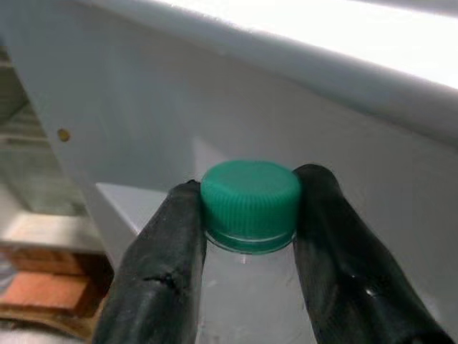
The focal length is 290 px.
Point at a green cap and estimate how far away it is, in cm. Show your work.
Pixel: (250, 196)
Edges: (203, 207), (298, 207)
Size in the image = 298 − 203 = 95 px
Physical size ≈ 2.6 cm
Depth = focal length × physical size ÷ size in the image = 290 × 2.6 ÷ 95 = 7.9 cm
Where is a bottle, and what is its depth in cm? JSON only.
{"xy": [250, 236], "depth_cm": 7.8}
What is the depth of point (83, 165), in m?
0.309
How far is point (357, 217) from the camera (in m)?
0.069
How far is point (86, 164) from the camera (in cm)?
31.0
